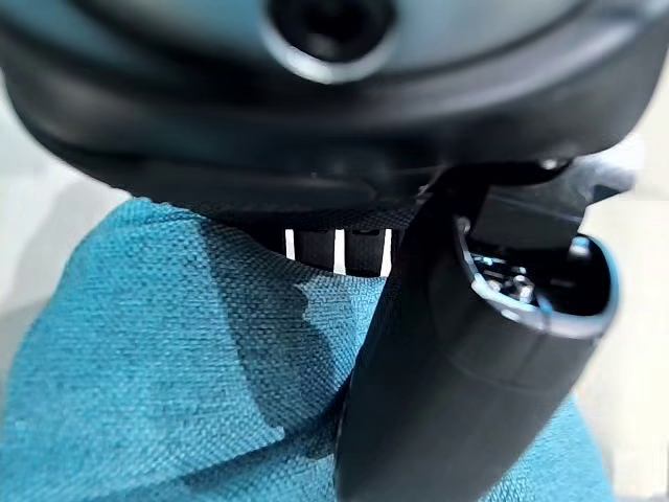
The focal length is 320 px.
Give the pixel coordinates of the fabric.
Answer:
(188, 355)

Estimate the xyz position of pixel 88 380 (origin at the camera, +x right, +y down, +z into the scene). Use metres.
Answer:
(-0.048, 0.021, 0.058)

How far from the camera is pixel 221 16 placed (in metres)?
0.04

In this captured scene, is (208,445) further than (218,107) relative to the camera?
Yes

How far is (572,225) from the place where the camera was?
0.205 feet

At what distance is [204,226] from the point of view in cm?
7.6

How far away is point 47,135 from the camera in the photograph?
52mm

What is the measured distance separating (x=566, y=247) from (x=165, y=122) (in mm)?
76

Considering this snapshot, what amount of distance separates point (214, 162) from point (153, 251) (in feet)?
0.11

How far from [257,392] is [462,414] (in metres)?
0.04

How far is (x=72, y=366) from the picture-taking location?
7.2 centimetres

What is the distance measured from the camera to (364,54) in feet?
0.14

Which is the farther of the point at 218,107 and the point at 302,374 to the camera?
the point at 302,374

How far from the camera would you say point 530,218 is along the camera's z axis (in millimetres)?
62

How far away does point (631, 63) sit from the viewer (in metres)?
0.04

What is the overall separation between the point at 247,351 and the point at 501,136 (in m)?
0.07

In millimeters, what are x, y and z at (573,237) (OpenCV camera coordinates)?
(45, -5, 64)
